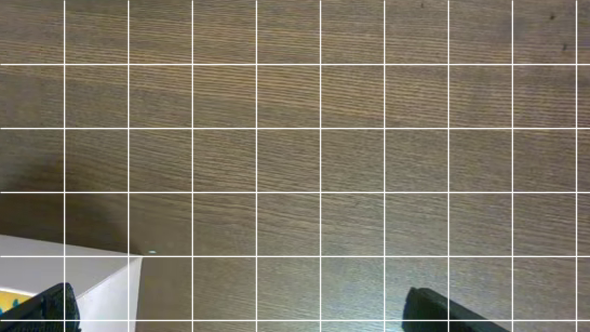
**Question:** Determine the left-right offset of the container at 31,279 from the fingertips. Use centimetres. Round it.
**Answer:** 14 cm to the left

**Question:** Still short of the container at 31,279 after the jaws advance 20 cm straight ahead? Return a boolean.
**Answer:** False

